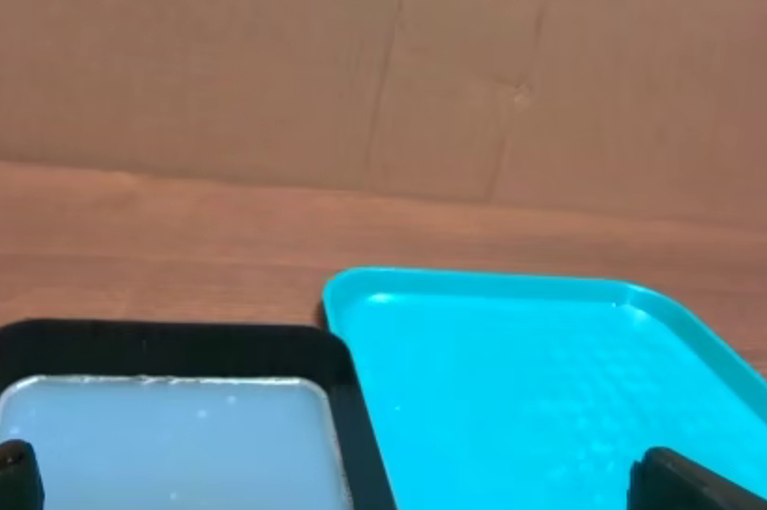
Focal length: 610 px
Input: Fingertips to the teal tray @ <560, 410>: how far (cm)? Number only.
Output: 32.2
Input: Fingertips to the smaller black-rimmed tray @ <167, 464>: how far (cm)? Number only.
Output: 22.5
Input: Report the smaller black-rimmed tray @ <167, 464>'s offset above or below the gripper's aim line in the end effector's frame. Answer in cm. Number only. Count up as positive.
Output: -14.7
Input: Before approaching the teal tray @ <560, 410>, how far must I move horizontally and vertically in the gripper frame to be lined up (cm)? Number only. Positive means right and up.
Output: 13.9, -17.9
